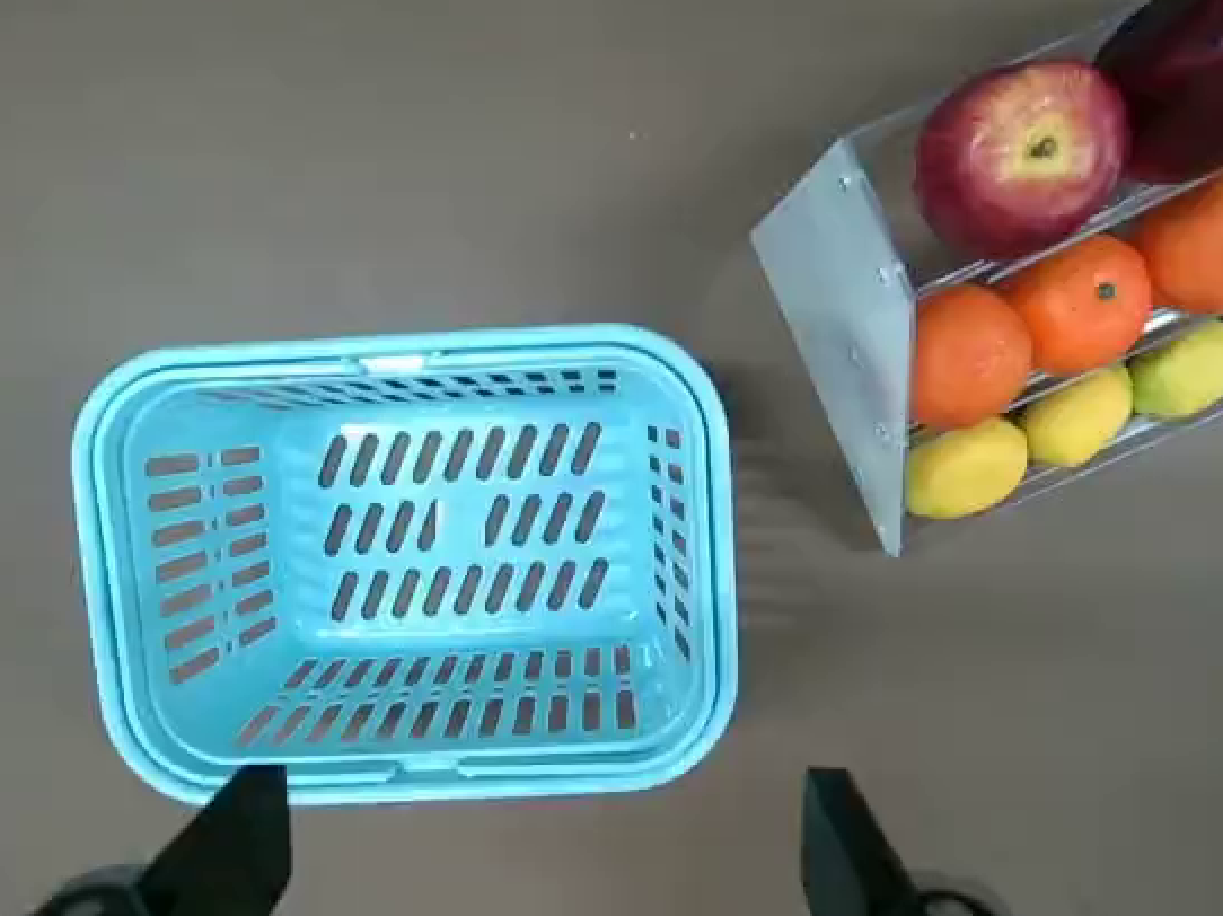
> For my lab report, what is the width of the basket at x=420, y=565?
Approximately 319 mm.
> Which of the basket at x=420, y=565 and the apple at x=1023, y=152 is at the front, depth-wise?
The apple is in front.
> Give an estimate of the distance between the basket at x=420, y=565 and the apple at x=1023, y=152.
Best guess: 436 mm.
